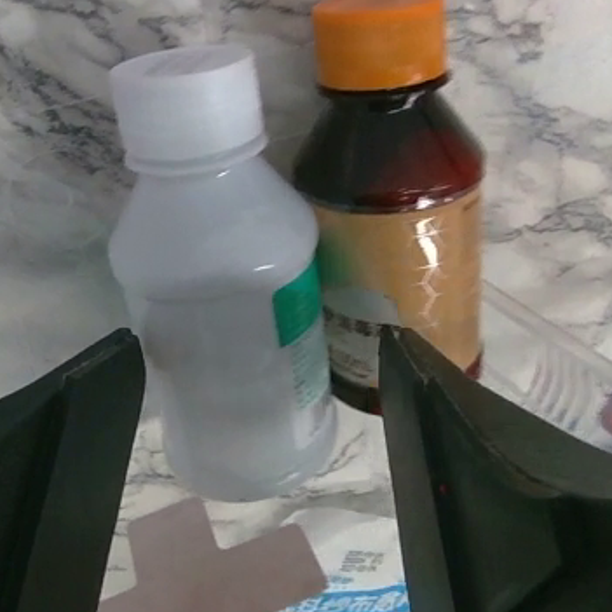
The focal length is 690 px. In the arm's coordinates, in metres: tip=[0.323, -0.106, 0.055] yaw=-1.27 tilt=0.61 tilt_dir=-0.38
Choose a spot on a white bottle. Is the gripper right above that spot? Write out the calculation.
White bottle: at (213, 239)
Going straight down, the gripper lands at: (259, 341)
Offset right in the image ≈ -0.009 m
Offset up in the image ≈ 0.026 m
Image right, in the arm's axes = (cos(yaw), sin(yaw)) = (cos(-1.27), sin(-1.27)) = (0.296, -0.955)
Image up, in the arm's axes = (-sin(yaw), cos(yaw)) = (0.955, 0.296)
Move = offset right × image right + offset up × image up = -0.009 × (0.296, -0.955) + 0.026 × (0.955, 0.296) = (0.022, 0.016) m
Goal = tip + move = (0.323, -0.106) + (0.022, 0.016) = (0.345, -0.090) m
Length of the move = √(0.022² + 0.016²) = 0.027 m
Lined up (within 0.02 m)? 0.027 ≥ 0.02, so no
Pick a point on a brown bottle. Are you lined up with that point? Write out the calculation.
Brown bottle: at (387, 170)
Going straight down, the gripper lands at: (259, 341)
Offset right in the image ≈ 0.031 m
Offset up in the image ≈ 0.034 m
Image right, in the arm's axes = (cos(yaw), sin(yaw)) = (cos(-1.27), sin(-1.27)) = (0.296, -0.955)
Image up, in the arm's axes = (-sin(yaw), cos(yaw)) = (0.955, 0.296)
Move = offset right × image right + offset up × image up = 0.031 × (0.296, -0.955) + 0.034 × (0.955, 0.296) = (0.042, -0.020) m
Goal = tip + move = (0.323, -0.106) + (0.042, -0.020) = (0.365, -0.126) m
Length of the move = √(0.042² + (-0.020)²) = 0.047 m
Lined up (within 0.02 m)? 0.047 ≥ 0.02, so no
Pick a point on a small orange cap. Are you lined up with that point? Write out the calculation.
Small orange cap: at (380, 39)
Going straight down, the gripper lands at: (259, 341)
Offset right in the image ≈ 0.029 m
Offset up in the image ≈ 0.061 m
Image right, in the arm's axes = (cos(yaw), sin(yaw)) = (cos(-1.27), sin(-1.27)) = (0.296, -0.955)
Image up, in the arm's axes = (-sin(yaw), cos(yaw)) = (0.955, 0.296)
Move = offset right × image right + offset up × image up = 0.029 × (0.296, -0.955) + 0.061 × (0.955, 0.296) = (0.067, -0.010) m
Goal = tip + move = (0.323, -0.106) + (0.067, -0.010) = (0.390, -0.116) m
Length of the move = √(0.067² + (-0.010)²) = 0.068 m
Lined up (within 0.02 m)? 0.068 ≥ 0.02, so no
